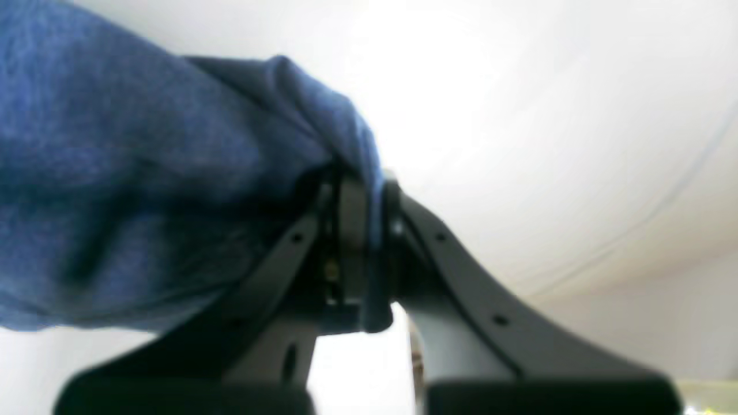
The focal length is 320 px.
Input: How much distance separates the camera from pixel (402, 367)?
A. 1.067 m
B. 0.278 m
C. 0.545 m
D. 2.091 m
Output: C
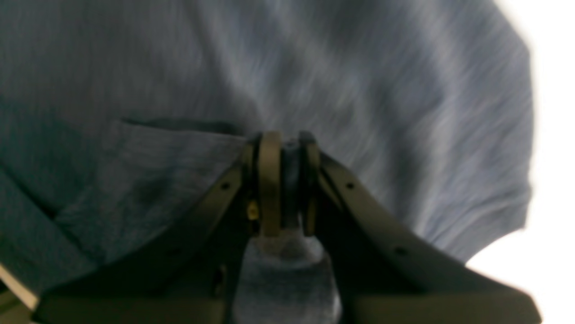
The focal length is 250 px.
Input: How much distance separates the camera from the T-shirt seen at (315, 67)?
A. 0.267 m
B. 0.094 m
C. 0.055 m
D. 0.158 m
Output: D
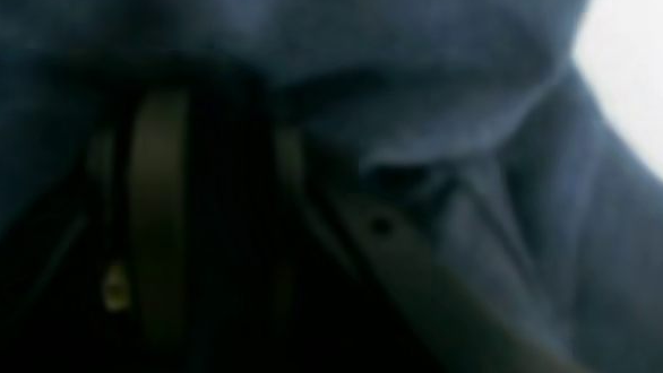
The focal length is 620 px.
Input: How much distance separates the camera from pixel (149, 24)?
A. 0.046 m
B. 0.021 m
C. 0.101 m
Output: C
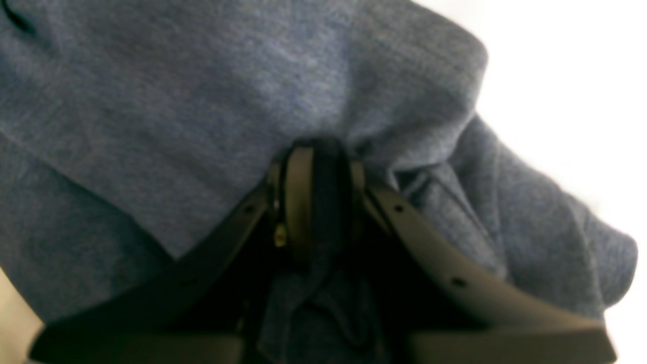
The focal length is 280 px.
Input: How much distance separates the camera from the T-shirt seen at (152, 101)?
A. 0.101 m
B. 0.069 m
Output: A
